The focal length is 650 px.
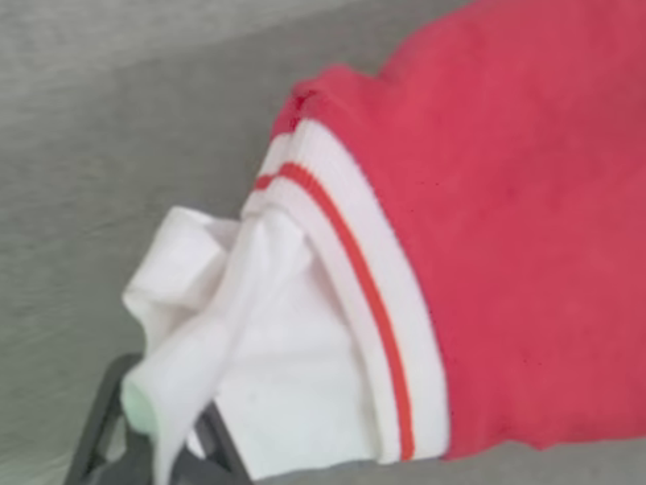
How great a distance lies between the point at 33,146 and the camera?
0.170m

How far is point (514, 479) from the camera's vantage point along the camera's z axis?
0.809 ft

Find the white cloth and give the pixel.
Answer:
(242, 346)

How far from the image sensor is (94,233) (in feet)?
0.575

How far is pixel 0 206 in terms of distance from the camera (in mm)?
162

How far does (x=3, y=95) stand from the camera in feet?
0.552

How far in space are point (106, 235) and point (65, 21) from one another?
0.214 feet

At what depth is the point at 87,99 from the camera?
18.2 centimetres

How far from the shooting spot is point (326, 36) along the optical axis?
0.768 feet

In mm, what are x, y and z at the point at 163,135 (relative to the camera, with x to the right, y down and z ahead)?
(-48, -33, 193)

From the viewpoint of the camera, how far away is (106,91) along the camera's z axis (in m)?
0.185

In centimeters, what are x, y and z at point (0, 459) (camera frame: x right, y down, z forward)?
(-8.1, 5.6, 15.1)

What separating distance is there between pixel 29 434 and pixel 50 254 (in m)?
0.049

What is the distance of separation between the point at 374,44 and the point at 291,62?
0.036m
